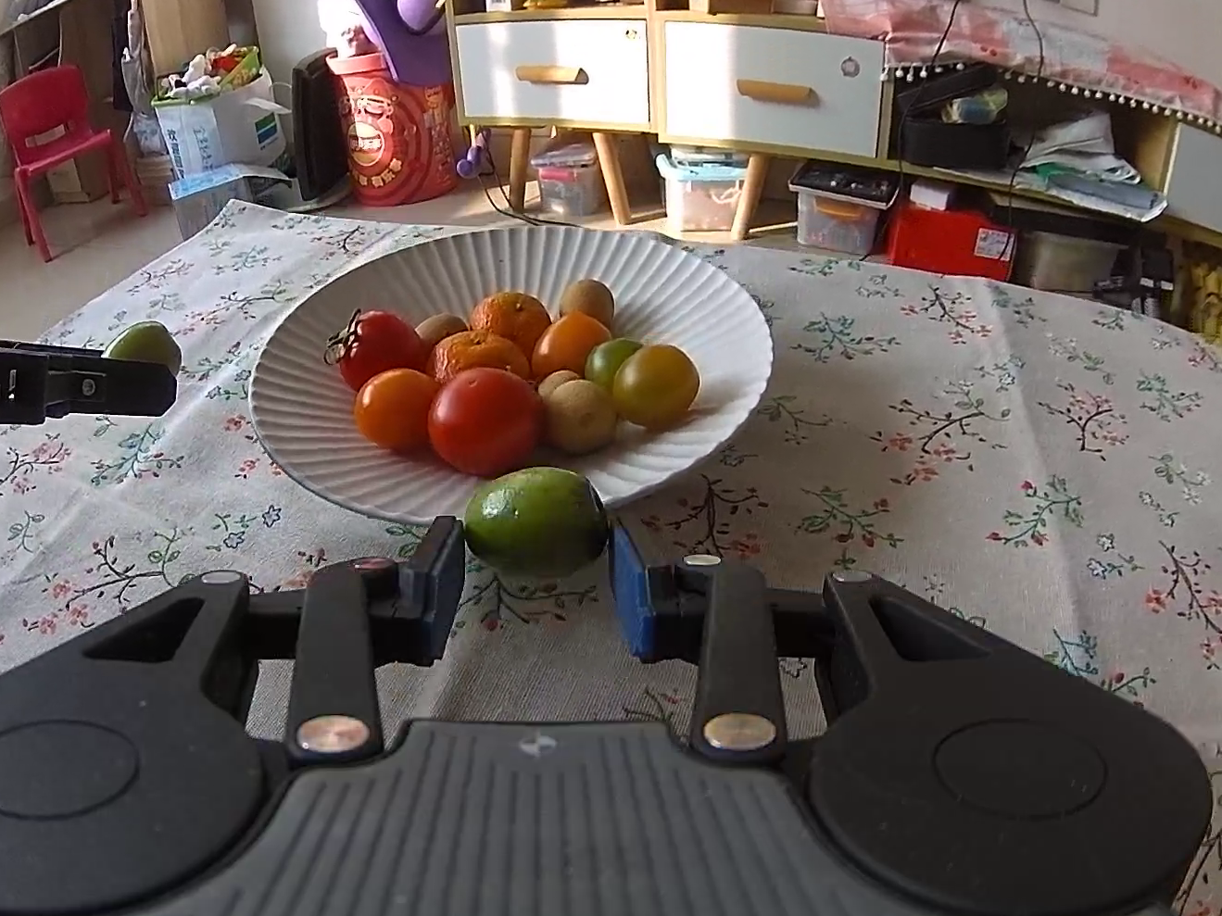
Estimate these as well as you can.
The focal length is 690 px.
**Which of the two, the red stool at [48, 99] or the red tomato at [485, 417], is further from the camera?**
red stool

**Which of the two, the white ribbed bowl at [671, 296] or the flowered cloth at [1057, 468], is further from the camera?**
white ribbed bowl

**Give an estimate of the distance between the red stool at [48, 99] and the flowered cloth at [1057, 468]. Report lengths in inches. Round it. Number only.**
88

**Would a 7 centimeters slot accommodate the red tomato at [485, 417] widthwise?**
Yes.

